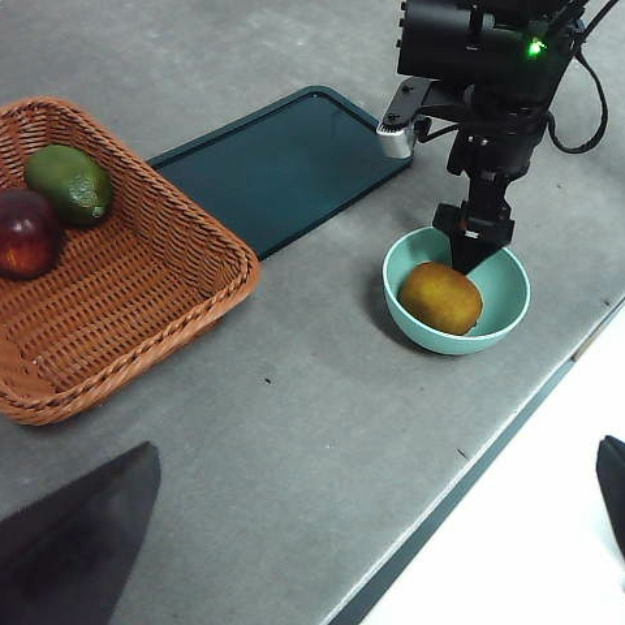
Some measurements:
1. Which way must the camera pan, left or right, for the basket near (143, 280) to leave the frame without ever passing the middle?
right
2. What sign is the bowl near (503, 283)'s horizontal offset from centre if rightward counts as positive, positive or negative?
positive
